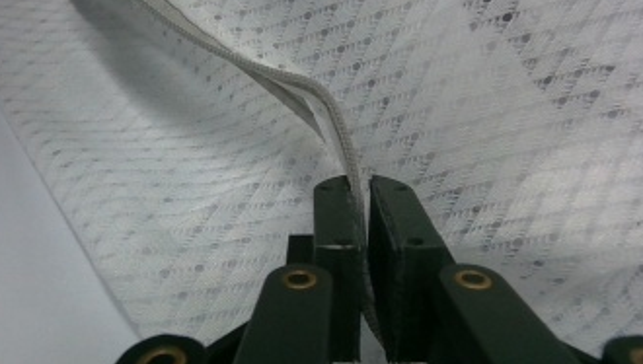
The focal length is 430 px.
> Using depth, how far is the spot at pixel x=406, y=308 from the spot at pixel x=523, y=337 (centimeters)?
2.2 cm
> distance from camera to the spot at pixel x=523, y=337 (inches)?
2.1 in
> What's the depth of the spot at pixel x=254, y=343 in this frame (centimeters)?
5.3 cm
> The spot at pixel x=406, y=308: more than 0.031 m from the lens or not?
yep
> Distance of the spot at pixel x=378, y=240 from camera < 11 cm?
yep
